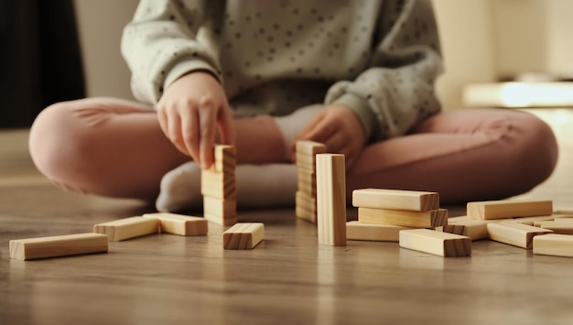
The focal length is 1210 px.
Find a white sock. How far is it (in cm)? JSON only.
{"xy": [247, 187], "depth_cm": 128.7}
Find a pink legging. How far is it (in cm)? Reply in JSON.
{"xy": [388, 164], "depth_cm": 129.2}
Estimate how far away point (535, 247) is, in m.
0.987
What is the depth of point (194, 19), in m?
1.396
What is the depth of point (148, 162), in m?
1.282
